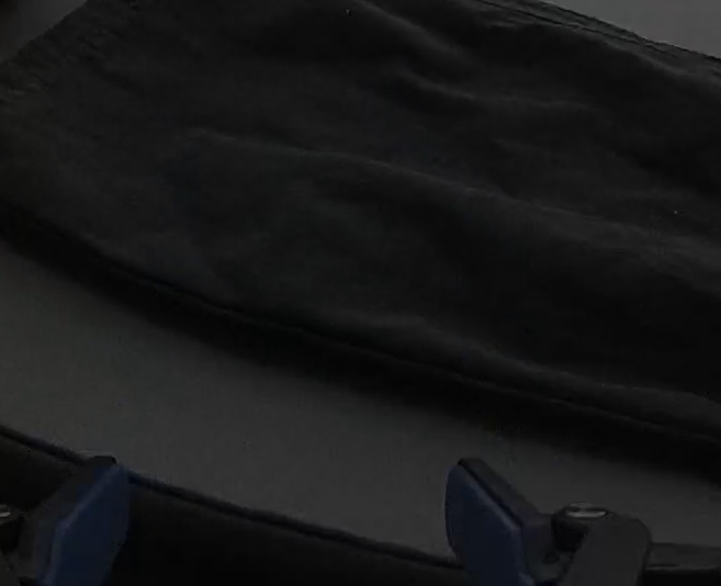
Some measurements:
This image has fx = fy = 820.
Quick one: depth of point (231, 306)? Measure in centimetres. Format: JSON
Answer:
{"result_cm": 24.4}
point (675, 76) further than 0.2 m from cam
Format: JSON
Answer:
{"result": true}
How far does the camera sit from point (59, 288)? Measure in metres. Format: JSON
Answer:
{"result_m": 0.259}
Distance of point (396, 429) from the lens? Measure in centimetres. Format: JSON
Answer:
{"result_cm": 24.3}
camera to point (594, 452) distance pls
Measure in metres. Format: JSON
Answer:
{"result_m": 0.243}
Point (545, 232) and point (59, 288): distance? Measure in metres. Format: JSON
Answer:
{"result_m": 0.164}
